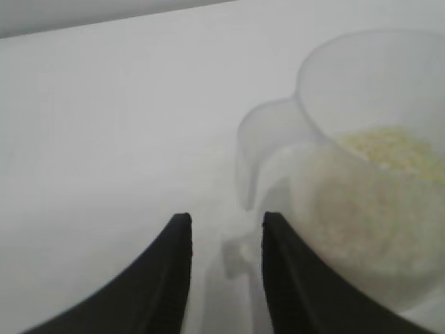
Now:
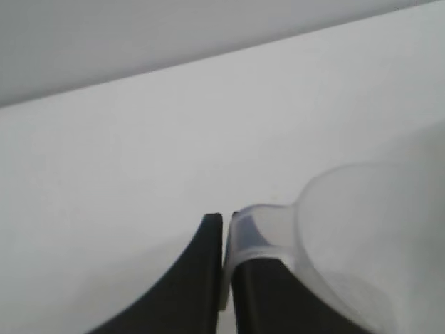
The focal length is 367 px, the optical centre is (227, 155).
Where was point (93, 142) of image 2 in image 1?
[106, 72]
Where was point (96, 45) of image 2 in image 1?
out of view
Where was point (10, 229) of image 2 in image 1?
[10, 143]
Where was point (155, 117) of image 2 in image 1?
[173, 54]
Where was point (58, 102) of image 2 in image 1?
[81, 32]
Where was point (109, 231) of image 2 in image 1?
[103, 156]
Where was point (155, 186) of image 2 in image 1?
[158, 119]
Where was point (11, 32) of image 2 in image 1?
out of view
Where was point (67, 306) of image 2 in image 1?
[49, 218]
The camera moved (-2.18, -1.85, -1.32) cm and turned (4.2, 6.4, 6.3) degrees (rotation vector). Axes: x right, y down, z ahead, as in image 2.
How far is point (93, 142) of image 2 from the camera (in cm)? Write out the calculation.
Match in image 1: (106, 72)
Lens distortion: small
Without the rotation = (106, 72) rotated by (-4.2, -6.4, -6.3) degrees = (53, 113)
Shift in x = 53 − 93 = -40 px
Pixels from centre = 53 − 227 = -174 px
Depth = (focal length × move right − pixels from centre × move ahead) / shift = (367 × (-2.18) − (-174) × (-1.32)) / (-40) = (-800.06 − 229.68) / (-40) = -1029.74 / (-40) = 25.7 cm
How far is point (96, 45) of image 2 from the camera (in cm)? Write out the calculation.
Match in image 1: out of view, so can't triangulate
Estimated depth ≈ 30.8 cm
